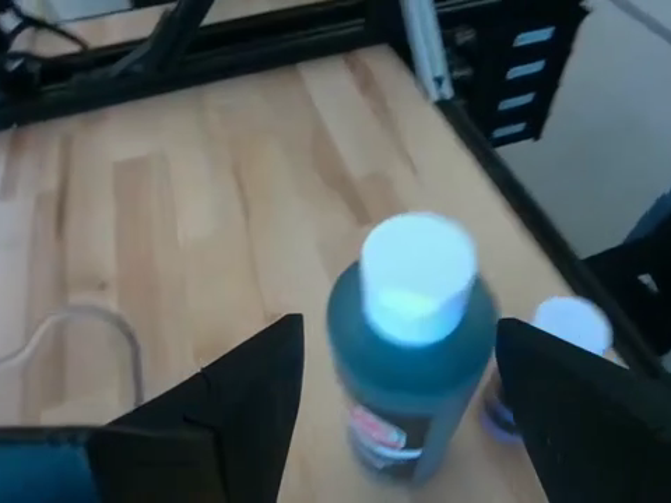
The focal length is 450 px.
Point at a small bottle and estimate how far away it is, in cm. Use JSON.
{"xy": [414, 316], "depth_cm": 10.6}
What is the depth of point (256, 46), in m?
0.439
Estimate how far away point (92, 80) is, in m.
0.402
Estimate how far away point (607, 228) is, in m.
1.286
